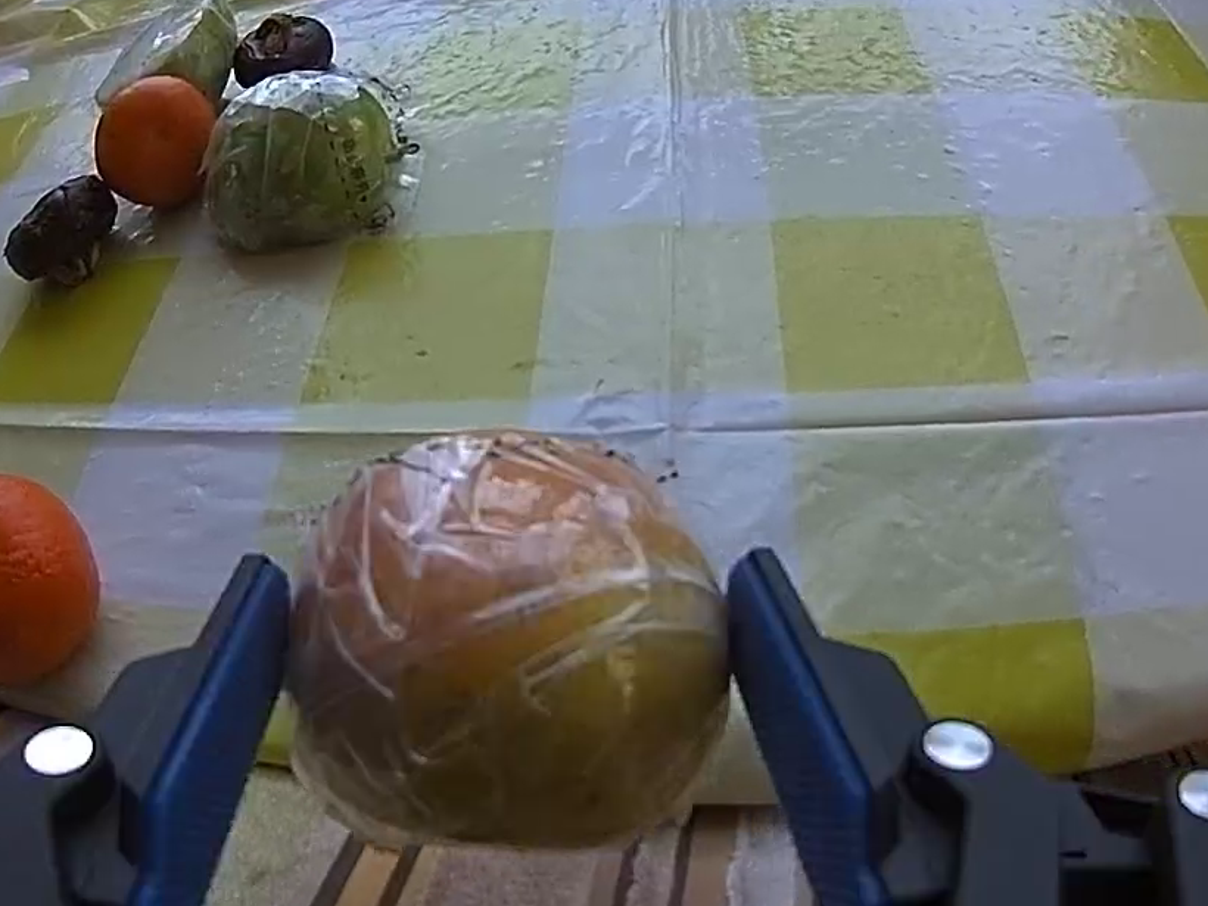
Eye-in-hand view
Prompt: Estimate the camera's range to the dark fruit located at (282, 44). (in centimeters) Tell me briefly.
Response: Around 29.8 cm.

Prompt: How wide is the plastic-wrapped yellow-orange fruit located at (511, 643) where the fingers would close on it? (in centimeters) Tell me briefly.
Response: Around 5.3 cm across.

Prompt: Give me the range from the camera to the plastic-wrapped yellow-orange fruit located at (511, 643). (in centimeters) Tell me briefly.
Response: Approximately 9.6 cm.

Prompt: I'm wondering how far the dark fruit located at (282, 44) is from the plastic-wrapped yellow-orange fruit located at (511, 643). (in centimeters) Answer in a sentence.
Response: That's roughly 25.7 cm.

